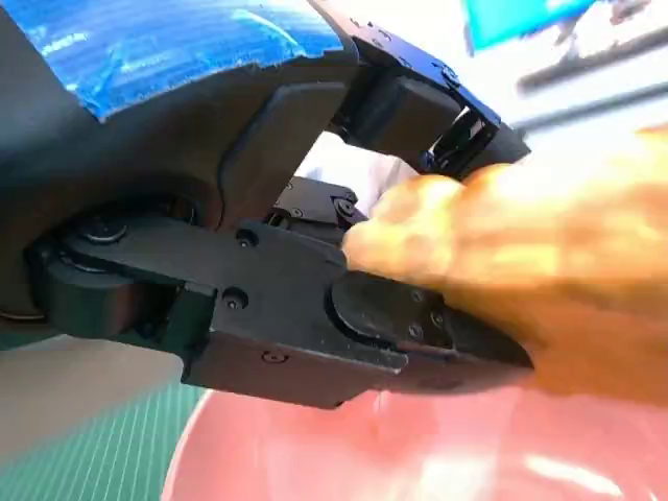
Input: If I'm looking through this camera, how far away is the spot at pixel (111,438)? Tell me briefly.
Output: Close to 12.7in.
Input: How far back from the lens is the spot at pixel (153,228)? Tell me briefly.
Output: 2.5in.
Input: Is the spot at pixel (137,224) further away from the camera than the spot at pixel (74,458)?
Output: No.
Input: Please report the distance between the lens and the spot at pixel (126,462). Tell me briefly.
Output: I'd say 11.4in.
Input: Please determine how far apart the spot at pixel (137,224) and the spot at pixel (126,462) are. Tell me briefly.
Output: My estimate is 11.7in.
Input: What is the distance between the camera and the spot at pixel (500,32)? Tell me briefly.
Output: Around 32.3in.
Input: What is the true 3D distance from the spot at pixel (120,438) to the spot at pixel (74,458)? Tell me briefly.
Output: It comes to 1.5in.
